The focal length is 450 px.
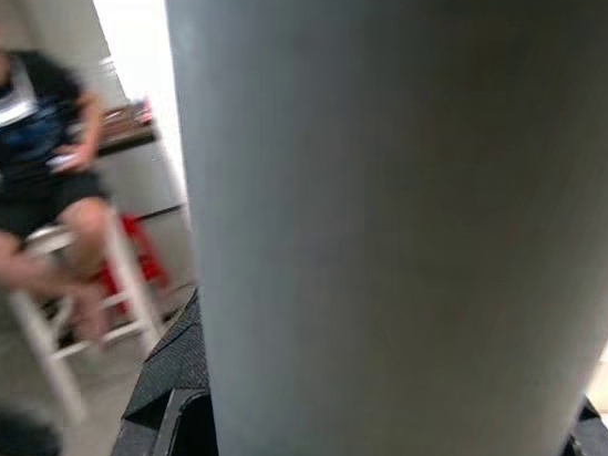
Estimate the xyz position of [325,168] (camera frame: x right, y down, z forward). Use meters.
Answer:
(0.002, -0.006, 0.043)

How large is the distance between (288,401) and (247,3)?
1.82 inches

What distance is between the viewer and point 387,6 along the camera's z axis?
37mm

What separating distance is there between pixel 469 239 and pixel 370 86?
0.057 ft

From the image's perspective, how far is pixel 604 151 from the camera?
4.2cm

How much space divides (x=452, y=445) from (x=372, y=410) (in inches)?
0.46

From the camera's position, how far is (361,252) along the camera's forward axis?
46 mm

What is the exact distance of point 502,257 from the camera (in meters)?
0.045

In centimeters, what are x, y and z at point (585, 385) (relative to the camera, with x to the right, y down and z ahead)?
(3.7, 2.1, 6.1)

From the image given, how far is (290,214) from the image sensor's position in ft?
0.152

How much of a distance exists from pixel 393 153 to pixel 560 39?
17mm

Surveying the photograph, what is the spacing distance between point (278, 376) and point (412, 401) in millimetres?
16

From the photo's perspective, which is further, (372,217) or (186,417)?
(186,417)

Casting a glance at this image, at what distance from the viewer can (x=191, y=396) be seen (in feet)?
0.217

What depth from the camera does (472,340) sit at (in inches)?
1.93

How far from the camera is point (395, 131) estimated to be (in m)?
0.040

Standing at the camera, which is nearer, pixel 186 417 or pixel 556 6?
pixel 556 6

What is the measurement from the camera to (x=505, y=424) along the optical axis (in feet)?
0.185

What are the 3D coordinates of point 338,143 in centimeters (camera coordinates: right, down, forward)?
(0.3, -0.8, 4.2)

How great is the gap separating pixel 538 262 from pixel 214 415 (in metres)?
0.049
